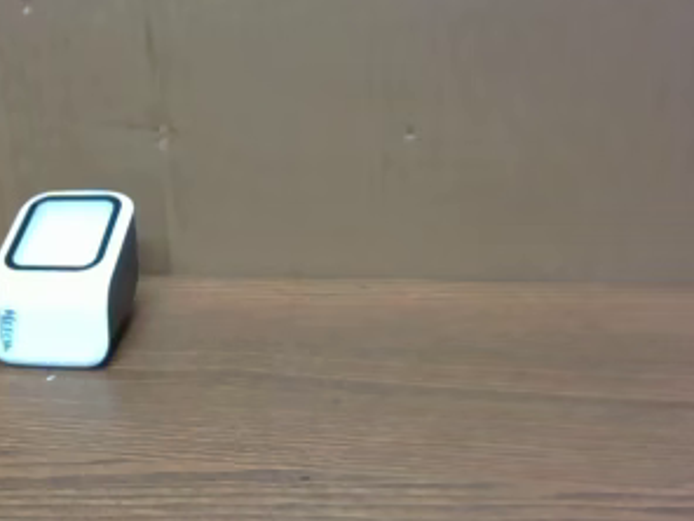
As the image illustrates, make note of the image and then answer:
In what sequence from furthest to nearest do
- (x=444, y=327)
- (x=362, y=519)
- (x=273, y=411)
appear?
(x=444, y=327), (x=273, y=411), (x=362, y=519)

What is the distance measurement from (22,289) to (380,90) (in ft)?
1.00

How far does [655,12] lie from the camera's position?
0.58 m

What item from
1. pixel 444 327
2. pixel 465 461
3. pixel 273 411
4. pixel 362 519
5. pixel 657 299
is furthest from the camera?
pixel 657 299

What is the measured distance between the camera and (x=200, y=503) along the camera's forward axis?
1.242ft

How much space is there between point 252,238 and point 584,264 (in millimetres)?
263

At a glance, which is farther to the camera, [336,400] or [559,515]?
[336,400]

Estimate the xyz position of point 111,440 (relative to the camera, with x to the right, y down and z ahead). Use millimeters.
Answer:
(-138, 105, 426)

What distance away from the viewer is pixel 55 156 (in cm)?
61.8

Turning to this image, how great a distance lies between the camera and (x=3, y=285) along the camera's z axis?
483 mm

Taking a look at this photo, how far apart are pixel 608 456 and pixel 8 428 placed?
1.120 ft

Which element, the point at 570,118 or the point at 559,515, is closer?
the point at 559,515

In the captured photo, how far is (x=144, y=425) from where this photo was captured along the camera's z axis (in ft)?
1.45

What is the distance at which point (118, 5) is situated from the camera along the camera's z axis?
0.58m

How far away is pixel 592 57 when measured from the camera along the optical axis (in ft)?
1.94

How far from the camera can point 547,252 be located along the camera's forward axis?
64.1 centimetres

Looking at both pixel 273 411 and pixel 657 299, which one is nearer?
pixel 273 411

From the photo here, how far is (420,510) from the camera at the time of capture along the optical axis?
0.39 m

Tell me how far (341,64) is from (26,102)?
258 mm

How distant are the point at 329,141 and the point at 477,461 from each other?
0.29 m

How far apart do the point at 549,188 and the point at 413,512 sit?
12.63 inches

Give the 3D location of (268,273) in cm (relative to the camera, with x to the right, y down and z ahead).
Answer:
(-6.9, 1.1, 65.3)

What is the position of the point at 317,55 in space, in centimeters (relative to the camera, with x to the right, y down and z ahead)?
(-2.5, -15.4, 59.0)
